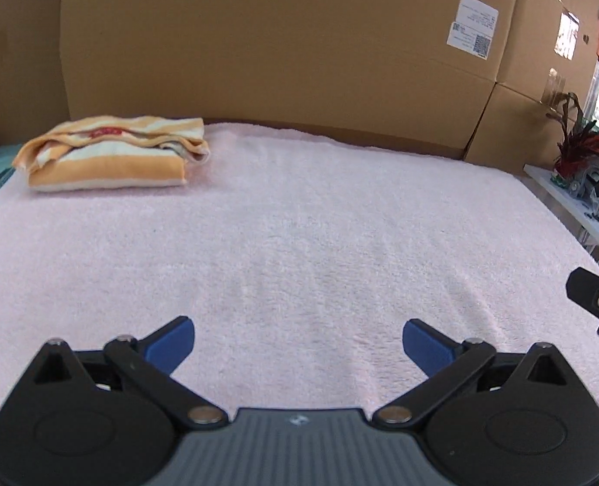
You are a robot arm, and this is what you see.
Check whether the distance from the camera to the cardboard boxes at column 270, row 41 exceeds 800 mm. no
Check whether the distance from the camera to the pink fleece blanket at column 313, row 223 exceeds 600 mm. no
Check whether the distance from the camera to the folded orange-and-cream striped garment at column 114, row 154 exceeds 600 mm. no
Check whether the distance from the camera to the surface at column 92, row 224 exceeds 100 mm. yes
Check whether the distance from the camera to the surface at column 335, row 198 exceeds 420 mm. no
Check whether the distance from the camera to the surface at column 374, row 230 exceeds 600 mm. no
